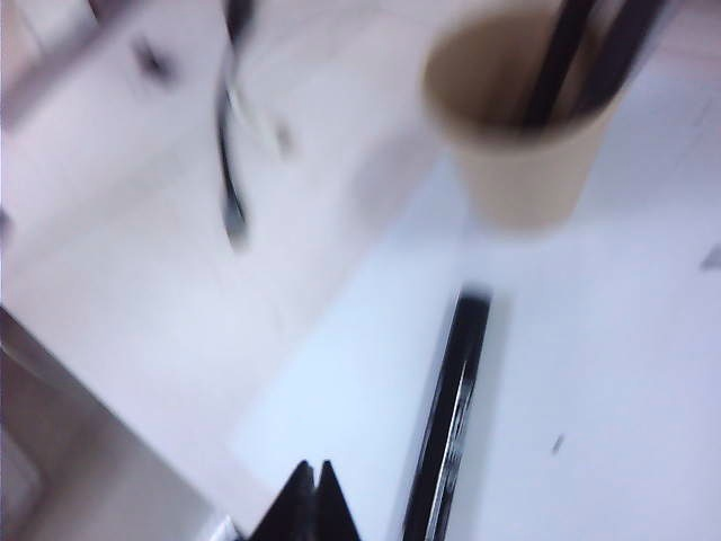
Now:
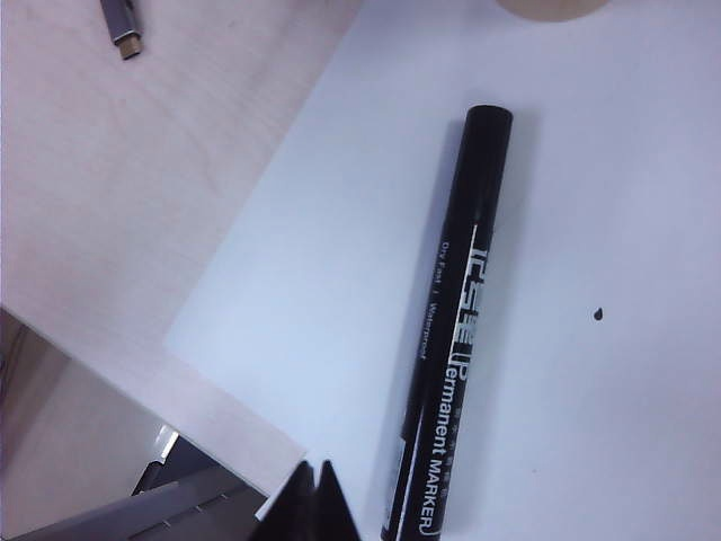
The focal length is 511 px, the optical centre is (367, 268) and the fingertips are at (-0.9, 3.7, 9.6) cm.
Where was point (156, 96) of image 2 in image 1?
[250, 275]
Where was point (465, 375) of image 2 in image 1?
[452, 488]
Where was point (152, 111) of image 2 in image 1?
[246, 285]
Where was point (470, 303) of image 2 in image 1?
[458, 428]
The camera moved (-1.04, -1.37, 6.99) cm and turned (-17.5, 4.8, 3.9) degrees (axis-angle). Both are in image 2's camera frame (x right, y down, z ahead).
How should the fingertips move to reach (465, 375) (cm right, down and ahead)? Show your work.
Same point in image 1: (452, 488)
Lens distortion: small
Corrected for the turn = (452, 488) rotated by (17.5, -4.8, -3.9) degrees = (412, 314)
Disparity in y = 314 - 375 = -61 px
Pixels from centre = 314 - 268 = 46 px
Depth = (focal length * move down - pixels from centre * move ahead) / disparity = (511 * (-1.37) - 46 * 6.99) / (-61) = (-700.07 - 321.54) / (-61) = -1021.61 / (-61) = 16.7 cm
Right of the camera = (x - centre x) * depth / focal length = (465 - 367) * 16.7 / 511 = 3.2 cm
Down from the camera = (y - centre y) * depth / focal length = (375 - 268) * 16.7 / 511 = 3.5 cm
Offset = (right, down, depth) - fingertips = (3.2, 3.5, 16.7) - (-0.9, 3.7, 9.6) = (4.1, -0.2, 7.1) cm
Would closing now pinch that exact spot? no
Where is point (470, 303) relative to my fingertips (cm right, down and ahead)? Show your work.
Same point in image 1: (458, 428)
Lens distortion: small
Corrected for the turn = (458, 428) rotated by (17.5, -4.8, -3.9) degrees = (416, 261)
Disparity in x = 416 - 470 = -54 px
Pixels from centre = 416 - 367 = 49 px
Depth = (focal length * move right - pixels from centre * move ahead) / disparity = (511 * (-1.04) - 49 * 6.99) / (-54) = (-531.44 - 342.51) / (-54) = -873.95 / (-54) = 16.2 cm
Right of the camera = (x - centre x) * depth / focal length = (470 - 367) * 16.2 / 511 = 3.3 cm
Down from the camera = (y - centre y) * depth / focal length = (303 - 268) * 16.2 / 511 = 1.1 cm
Offset = (right, down, depth) - fingertips = (3.3, 1.1, 16.2) - (-0.9, 3.7, 9.6) = (4.2, -2.6, 6.6) cm
Would closing now pinch that exact spot? no
